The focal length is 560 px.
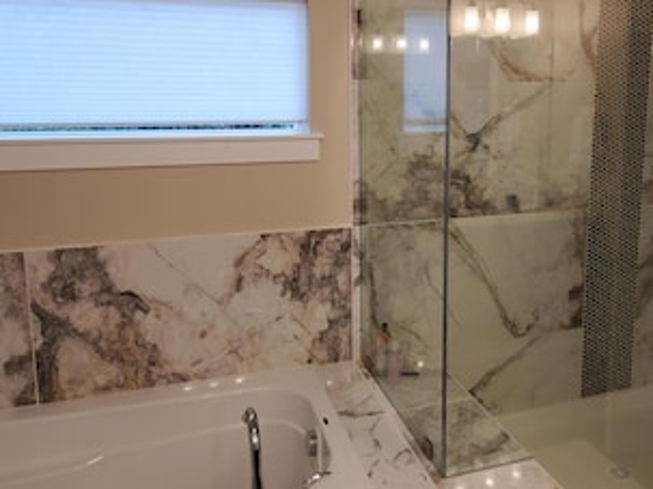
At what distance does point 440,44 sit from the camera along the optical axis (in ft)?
5.47

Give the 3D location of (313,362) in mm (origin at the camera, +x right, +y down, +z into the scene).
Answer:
(-41, 463, 2329)

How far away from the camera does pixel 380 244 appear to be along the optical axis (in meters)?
2.22

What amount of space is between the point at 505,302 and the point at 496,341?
0.17m

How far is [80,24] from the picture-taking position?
189 centimetres

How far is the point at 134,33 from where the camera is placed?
1937mm

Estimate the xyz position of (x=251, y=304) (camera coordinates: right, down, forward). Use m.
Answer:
(-0.28, 0.22, 2.20)

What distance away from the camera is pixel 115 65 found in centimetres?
195

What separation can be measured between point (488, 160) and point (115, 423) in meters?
1.69

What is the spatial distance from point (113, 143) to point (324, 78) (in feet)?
2.60

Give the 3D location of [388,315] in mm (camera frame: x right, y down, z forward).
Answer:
(255, 265, 2219)

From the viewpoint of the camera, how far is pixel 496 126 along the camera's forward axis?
218cm

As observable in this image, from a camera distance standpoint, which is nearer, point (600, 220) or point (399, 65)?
point (399, 65)

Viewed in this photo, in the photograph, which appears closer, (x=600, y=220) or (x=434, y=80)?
(x=434, y=80)

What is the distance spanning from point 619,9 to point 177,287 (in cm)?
217

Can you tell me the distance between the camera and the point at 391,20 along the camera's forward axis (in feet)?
6.33

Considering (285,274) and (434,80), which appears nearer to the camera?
(434,80)

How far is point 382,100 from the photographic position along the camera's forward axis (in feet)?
6.75

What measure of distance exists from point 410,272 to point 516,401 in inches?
34.7

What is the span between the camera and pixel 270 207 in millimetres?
2152

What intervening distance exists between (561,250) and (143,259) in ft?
5.73
